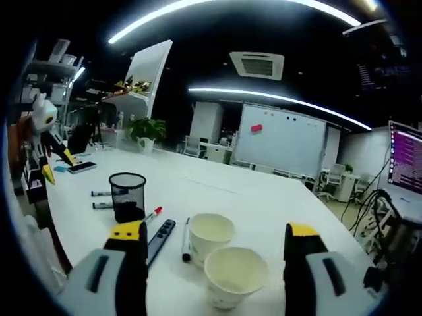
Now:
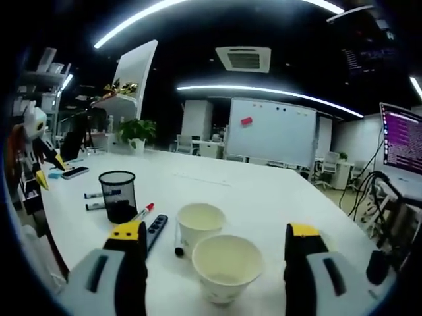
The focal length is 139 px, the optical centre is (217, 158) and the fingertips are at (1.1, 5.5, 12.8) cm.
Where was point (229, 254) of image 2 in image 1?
[237, 264]
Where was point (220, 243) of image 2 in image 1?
[230, 254]
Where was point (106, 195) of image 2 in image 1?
[114, 195]
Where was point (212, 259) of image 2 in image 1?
[221, 268]
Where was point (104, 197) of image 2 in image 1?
[112, 197]
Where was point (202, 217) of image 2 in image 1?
[212, 227]
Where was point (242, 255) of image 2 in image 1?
[249, 266]
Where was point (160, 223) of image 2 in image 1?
[168, 228]
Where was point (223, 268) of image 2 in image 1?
[230, 277]
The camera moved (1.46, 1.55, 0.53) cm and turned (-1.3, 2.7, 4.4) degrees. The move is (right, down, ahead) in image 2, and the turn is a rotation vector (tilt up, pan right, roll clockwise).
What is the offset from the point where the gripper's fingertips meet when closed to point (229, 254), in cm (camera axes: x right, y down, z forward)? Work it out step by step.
Same point in image 1: (237, 264)
Lens distortion: too large to triangulate
Depth by eye: about 14.0 cm
Right of the camera: about 1.5 cm
Down from the camera: about 11.7 cm
From the fingertips = (right, down, depth) - fingertips = (1.5, 11.7, 14.0) - (1.1, 5.5, 12.8) = (0.4, 6.2, 1.2) cm
Would the fingertips close on that exact spot? no
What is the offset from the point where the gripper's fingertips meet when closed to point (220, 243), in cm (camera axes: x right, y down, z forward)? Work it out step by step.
Same point in image 1: (230, 254)
Lens distortion: too large to triangulate
Depth by eye: about 14.1 cm
Right of the camera: about 0.4 cm
Down from the camera: about 10.0 cm
From the fingertips = (right, down, depth) - fingertips = (0.4, 10.0, 14.1) - (1.1, 5.5, 12.8) = (-0.7, 4.5, 1.3) cm
Would the fingertips close on that exact spot? no
